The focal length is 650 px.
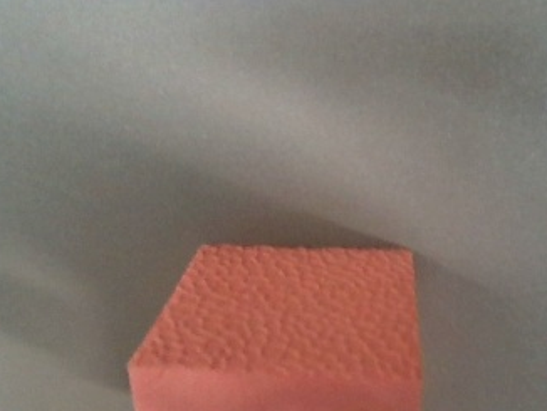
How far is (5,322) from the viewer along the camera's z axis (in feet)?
0.671

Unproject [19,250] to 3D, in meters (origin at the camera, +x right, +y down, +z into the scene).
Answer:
(-0.072, 0.013, 0.194)

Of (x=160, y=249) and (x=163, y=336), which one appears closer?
(x=163, y=336)

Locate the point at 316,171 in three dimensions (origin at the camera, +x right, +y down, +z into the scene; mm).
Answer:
(12, -9, 173)

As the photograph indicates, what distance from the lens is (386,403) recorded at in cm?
12.7

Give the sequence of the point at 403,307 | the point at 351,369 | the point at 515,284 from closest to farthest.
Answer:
the point at 351,369
the point at 403,307
the point at 515,284

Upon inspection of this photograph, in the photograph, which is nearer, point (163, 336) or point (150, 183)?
point (163, 336)

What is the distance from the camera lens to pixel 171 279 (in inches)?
7.53

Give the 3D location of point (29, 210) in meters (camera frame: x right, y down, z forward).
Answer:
(-0.067, 0.002, 0.188)

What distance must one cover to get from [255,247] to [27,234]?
64 millimetres

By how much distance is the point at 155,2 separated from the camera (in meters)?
0.163

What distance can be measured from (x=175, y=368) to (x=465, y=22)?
4.03 inches

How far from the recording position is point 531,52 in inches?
6.06

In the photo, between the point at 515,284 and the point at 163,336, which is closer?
the point at 163,336

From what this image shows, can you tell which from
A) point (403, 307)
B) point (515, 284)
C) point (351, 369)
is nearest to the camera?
point (351, 369)

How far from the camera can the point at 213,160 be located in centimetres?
17.6

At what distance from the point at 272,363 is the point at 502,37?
0.305ft

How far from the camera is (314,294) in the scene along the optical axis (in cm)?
15.8

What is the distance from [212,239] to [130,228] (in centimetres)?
2.3

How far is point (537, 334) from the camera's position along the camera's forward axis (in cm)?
18.2

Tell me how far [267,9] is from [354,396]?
9.2 cm

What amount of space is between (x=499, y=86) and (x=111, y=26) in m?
0.095

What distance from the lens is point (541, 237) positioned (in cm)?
17.1
